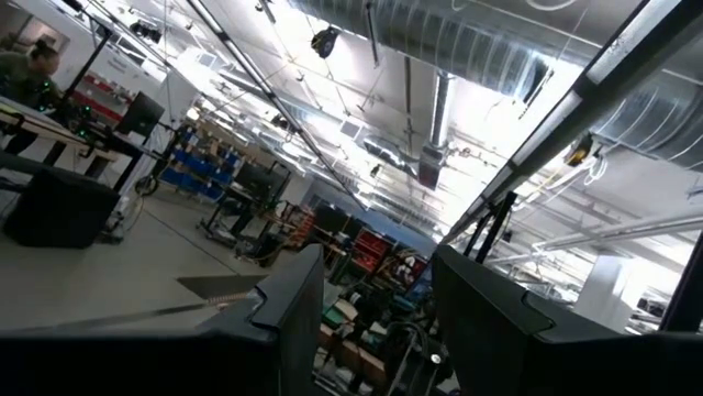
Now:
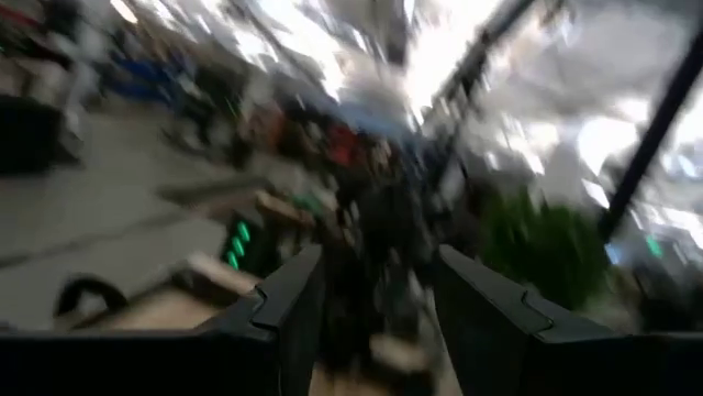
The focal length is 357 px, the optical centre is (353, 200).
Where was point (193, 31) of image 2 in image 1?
[245, 132]
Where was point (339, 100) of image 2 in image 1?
[369, 207]
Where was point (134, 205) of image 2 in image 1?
[156, 288]
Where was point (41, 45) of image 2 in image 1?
[117, 136]
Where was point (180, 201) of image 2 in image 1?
[202, 294]
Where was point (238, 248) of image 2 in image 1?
hidden
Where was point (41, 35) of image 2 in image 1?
[121, 130]
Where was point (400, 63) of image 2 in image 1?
[431, 182]
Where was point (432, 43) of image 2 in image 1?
[463, 168]
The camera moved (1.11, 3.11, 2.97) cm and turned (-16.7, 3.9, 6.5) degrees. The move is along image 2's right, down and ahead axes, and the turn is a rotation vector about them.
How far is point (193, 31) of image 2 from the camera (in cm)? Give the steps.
Same point in image 1: (245, 132)
Lens distortion: small
Corrected for the turn = (245, 132) rotated by (16.7, -3.9, -6.5) degrees = (191, 28)
Shift in y = 28 - 31 = -3 px, too small to triangulate
Depth by eye ≈ 479.9 cm
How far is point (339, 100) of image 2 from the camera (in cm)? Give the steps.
Same point in image 1: (369, 207)
Lens distortion: small
Corrected for the turn = (369, 207) rotated by (16.7, -3.9, -6.5) degrees = (339, 100)
Shift in x = 339 - 339 = 0 px, too small to triangulate
Depth by eye ≈ 489.1 cm
